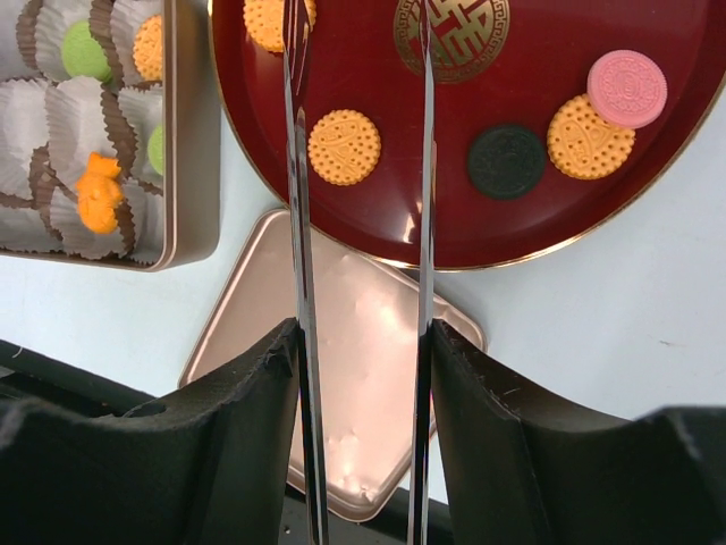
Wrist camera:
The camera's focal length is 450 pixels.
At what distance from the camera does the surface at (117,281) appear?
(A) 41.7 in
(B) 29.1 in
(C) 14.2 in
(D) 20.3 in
C
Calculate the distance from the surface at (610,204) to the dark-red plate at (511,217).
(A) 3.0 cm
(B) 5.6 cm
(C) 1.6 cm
B
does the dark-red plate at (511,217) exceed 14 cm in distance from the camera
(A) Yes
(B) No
A
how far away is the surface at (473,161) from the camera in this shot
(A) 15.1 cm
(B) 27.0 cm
B
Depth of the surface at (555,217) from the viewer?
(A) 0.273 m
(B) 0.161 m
A
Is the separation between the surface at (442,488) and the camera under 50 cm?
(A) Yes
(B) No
A
